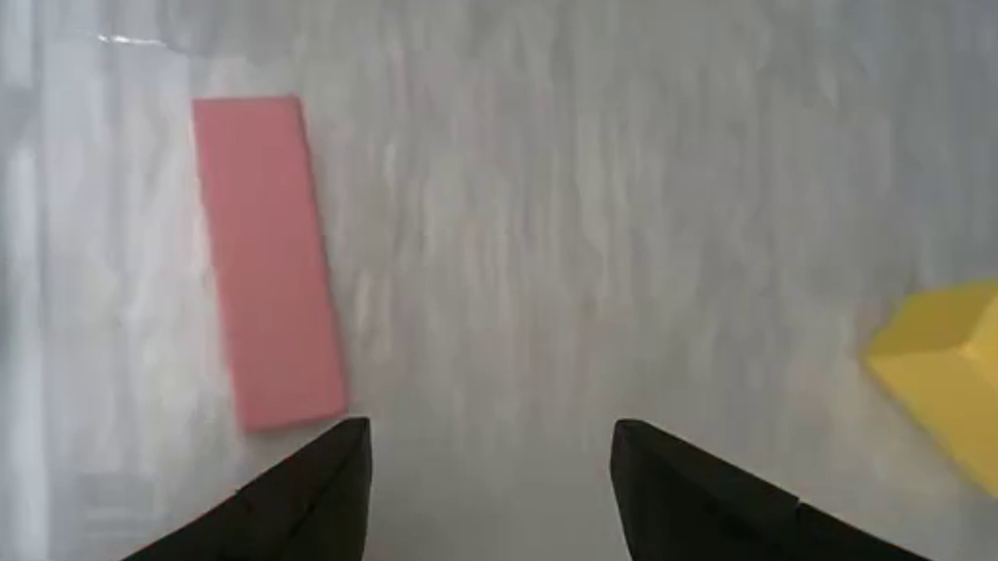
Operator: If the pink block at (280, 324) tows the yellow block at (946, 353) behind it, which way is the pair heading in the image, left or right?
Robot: left
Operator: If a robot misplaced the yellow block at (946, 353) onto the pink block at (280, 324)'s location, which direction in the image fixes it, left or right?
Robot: right
